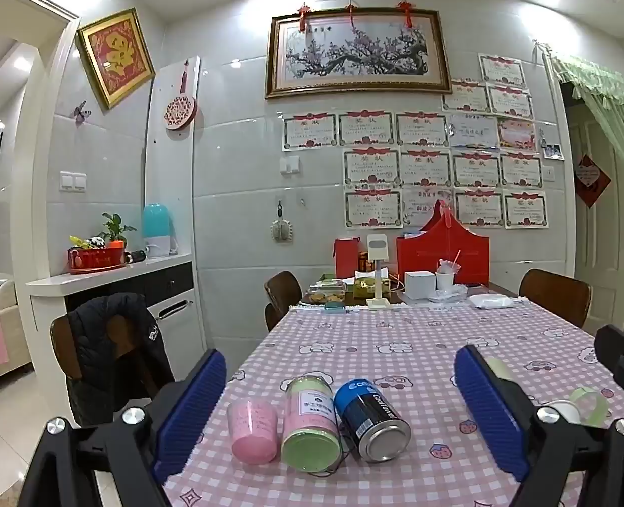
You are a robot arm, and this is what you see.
What depth does the camera see the pink cup at? Answer in a sentence.

The pink cup sits about 31.1 cm away.

Point (269, 438) — depth? Tell me briefly.

About 30.8 cm.

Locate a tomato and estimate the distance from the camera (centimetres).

I can't find the tomato in this picture.

